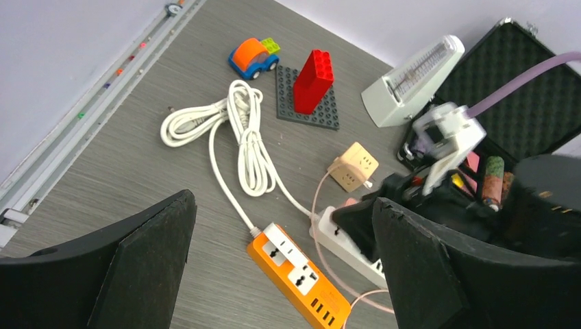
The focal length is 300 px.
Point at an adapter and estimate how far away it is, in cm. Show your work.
Pixel: (307, 288)
Edge pixels: (285, 294), (315, 266)
Apparent size = sqrt((315 - 285)^2 + (294 - 266)^2) = 41 px
Physical size: about 5.4 cm
Distance from the camera = focal length * physical size / apparent size = 300 * 5.4 / 41 = 39.5 cm
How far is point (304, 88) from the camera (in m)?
0.520
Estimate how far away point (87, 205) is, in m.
0.360
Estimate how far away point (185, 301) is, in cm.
35.4
